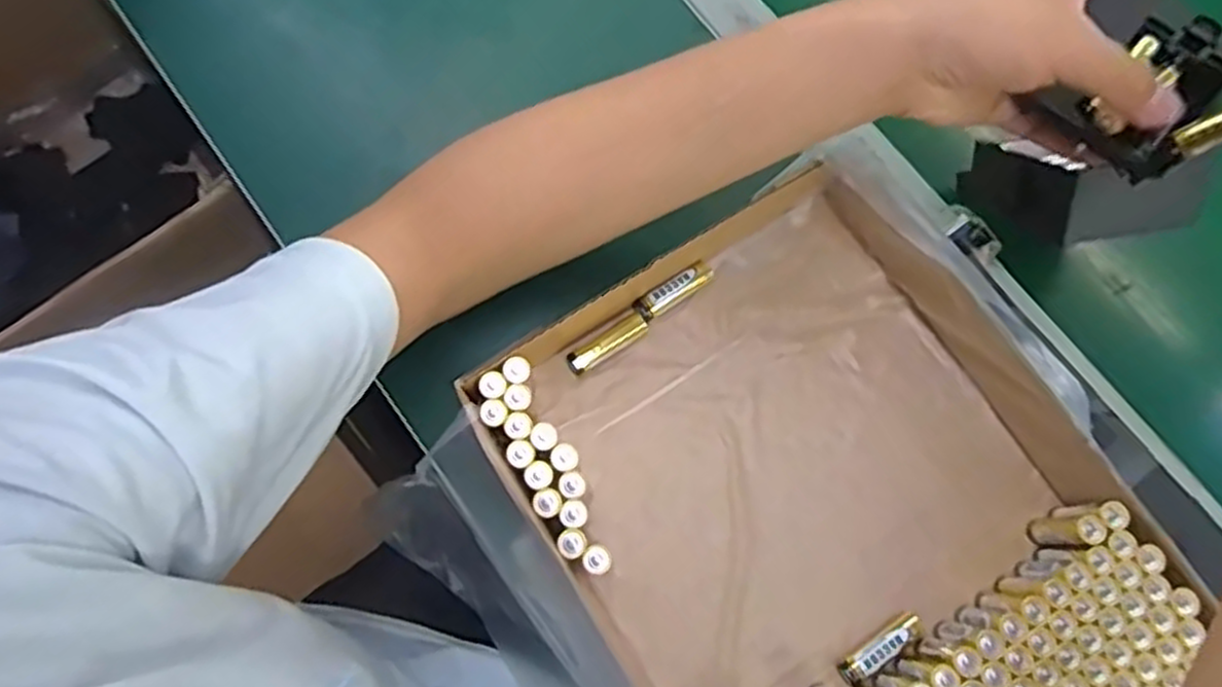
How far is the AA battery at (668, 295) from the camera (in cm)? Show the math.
Opposite edges: (639, 312), (710, 268)
True size ~ 4.8 cm
Size in the image = sqrt((710 - 639)**2 + (312 - 268)**2) = 84 px
Focal length ~ 780 px
Distance = focal length * true size / size in the image = 780 * 4.8 / 84 = 44.6 cm
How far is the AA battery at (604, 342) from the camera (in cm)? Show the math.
Opposite edges: (569, 368), (644, 318)
True size ~ 5.1 cm
Size in the image = sqrt((644 - 569)**2 + (368 - 318)**2) = 90 px
Distance = focal length * true size / size in the image = 780 * 5.1 / 90 = 44.2 cm
